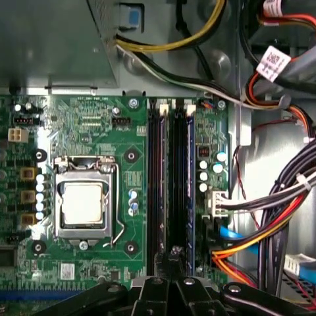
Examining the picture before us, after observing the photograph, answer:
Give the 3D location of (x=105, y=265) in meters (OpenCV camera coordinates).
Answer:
(-0.043, 0.088, 0.212)

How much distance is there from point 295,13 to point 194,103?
9.2cm

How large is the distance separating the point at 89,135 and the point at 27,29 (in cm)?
10.0

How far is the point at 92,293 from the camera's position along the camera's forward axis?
0.293ft

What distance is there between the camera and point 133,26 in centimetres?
22.9

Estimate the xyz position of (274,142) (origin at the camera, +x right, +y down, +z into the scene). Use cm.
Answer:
(10.6, -1.5, 23.9)

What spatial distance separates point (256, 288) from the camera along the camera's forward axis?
169mm

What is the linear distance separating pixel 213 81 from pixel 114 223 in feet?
0.473

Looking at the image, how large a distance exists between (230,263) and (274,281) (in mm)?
31

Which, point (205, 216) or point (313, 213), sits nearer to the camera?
point (205, 216)

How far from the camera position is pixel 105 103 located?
21.5 centimetres

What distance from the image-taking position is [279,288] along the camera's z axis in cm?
16.2

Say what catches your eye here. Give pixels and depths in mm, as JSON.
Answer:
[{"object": "processor socket", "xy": [84, 201], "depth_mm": 207}]

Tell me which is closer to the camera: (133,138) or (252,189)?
(133,138)

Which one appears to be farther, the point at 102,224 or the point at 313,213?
the point at 313,213

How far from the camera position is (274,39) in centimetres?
21.7

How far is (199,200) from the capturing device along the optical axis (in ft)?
0.692

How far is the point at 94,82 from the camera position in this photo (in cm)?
21.0
